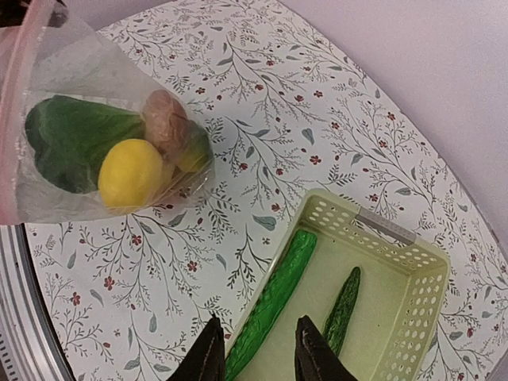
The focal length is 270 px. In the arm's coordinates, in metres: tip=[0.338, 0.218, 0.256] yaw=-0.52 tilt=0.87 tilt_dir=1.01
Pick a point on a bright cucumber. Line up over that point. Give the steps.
Bright cucumber: at (274, 305)
Where the gripper would land: (249, 314)
Offset right in the image ≈ 0.029 m
Offset up in the image ≈ 0.008 m
Image right, in the arm's axes = (cos(yaw), sin(yaw)) = (cos(-0.52), sin(-0.52)) = (0.868, -0.497)
Image up, in the arm's axes = (-sin(yaw), cos(yaw)) = (0.497, 0.868)
Move = offset right × image right + offset up × image up = 0.029 × (0.868, -0.497) + 0.008 × (0.497, 0.868) = (0.029, -0.007) m
New position = tip + move = (0.338, 0.218) + (0.029, -0.007) = (0.367, 0.211) m
Length of the move = √(0.029² + (-0.007)²) = 0.030 m
Already lined up (within 0.02 m)? 0.030 ≥ 0.02, so no
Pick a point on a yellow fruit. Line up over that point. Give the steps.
Yellow fruit: at (131, 175)
Where the gripper would land: (249, 314)
Offset right in the image ≈ -0.108 m
Offset up in the image ≈ 0.117 m
Image right, in the arm's axes = (cos(yaw), sin(yaw)) = (cos(-0.52), sin(-0.52)) = (0.868, -0.497)
Image up, in the arm's axes = (-sin(yaw), cos(yaw)) = (0.497, 0.868)
Move = offset right × image right + offset up × image up = -0.108 × (0.868, -0.497) + 0.117 × (0.497, 0.868) = (-0.036, 0.155) m
New position = tip + move = (0.338, 0.218) + (-0.036, 0.155) = (0.302, 0.373) m
Length of the move = √((-0.036)² + 0.155²) = 0.159 m
Already lined up (within 0.02 m)? 0.159 ≥ 0.02, so no
